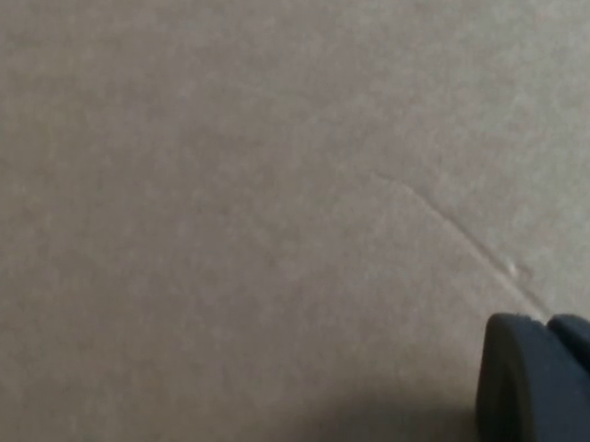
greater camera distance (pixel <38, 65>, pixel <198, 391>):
pixel <38, 65>
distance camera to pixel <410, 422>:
12.1 centimeters
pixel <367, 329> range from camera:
12.9 centimeters
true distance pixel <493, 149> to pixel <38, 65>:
10.0 centimeters
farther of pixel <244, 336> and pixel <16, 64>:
pixel <16, 64>
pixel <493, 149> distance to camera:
15.3 centimeters
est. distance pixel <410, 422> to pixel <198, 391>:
3.7 centimeters
